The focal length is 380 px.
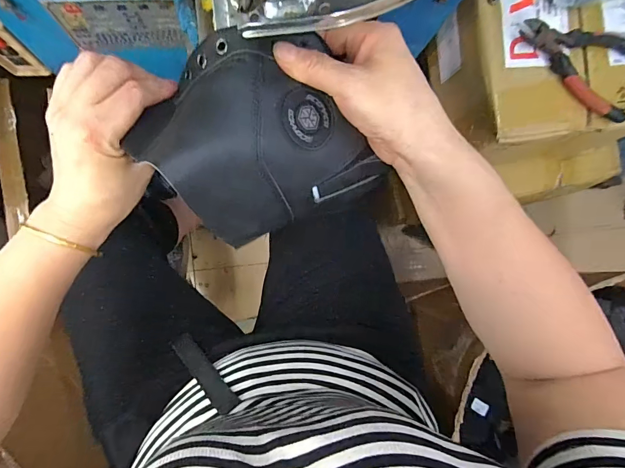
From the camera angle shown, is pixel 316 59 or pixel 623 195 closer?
pixel 316 59

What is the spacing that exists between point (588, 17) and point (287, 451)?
0.560 m

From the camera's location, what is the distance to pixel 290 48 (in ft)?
0.828

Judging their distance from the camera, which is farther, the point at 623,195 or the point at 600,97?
the point at 623,195

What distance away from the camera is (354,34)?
0.258 m

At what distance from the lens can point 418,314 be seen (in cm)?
50.7

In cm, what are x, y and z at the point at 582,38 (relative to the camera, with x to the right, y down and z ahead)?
(30.2, -21.9, 46.0)

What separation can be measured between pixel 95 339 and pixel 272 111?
38.8 cm

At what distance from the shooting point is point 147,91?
0.253 meters

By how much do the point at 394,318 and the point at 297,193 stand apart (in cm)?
30.4

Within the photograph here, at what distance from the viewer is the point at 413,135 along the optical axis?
0.782 feet

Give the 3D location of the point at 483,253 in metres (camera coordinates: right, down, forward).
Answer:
(0.119, 0.014, 0.273)

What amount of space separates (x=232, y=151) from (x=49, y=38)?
1.123 feet

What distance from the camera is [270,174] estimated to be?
25.4 cm

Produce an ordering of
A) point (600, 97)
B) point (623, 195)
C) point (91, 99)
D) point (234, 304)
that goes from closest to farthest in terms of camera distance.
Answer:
point (91, 99) < point (600, 97) < point (234, 304) < point (623, 195)

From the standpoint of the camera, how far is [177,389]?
1.354 ft

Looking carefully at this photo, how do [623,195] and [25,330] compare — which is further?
[623,195]

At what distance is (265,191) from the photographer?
10.34 inches

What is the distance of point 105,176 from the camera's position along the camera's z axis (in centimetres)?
25.0

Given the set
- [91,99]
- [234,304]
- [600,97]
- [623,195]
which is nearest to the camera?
[91,99]

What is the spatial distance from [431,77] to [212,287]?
742 millimetres

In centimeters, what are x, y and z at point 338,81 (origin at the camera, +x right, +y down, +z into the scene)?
(1.5, -9.4, 24.1)

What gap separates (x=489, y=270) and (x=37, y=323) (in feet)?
1.086
